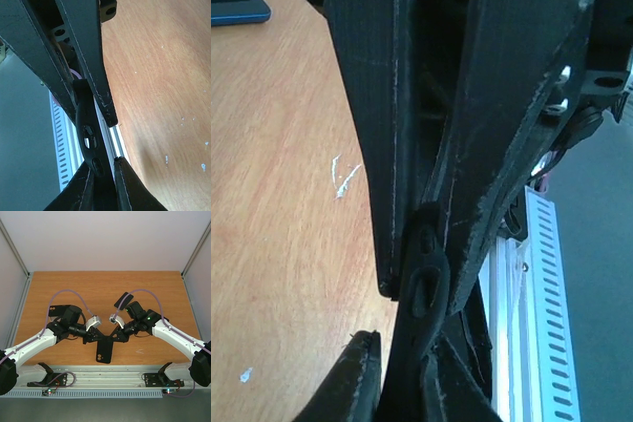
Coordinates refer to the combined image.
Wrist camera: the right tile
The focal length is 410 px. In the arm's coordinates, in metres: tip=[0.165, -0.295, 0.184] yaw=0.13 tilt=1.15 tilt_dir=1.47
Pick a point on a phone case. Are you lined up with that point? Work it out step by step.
Phone case: at (421, 295)
Where the gripper would land if lowered straight down: (399, 353)
Gap right in the picture ≈ 0.000 m
Gap up in the picture ≈ 0.010 m
Picture right, in the arm's axes = (cos(yaw), sin(yaw)) = (cos(0.13), sin(0.13)) = (0.992, 0.130)
Picture up, in the arm's axes = (-sin(yaw), cos(yaw)) = (-0.130, 0.992)
Move = gap right × picture right + gap up × picture up = 0.000 × (0.992, 0.130) + 0.010 × (-0.130, 0.992) = (-0.001, 0.010) m
Target = tip + move = (0.165, -0.295) + (-0.001, 0.010) = (0.164, -0.285) m
Length of the move = √((-0.001)² + 0.010²) = 0.010 m
Lined up (within 0.02 m)? 0.010 < 0.02, so yes
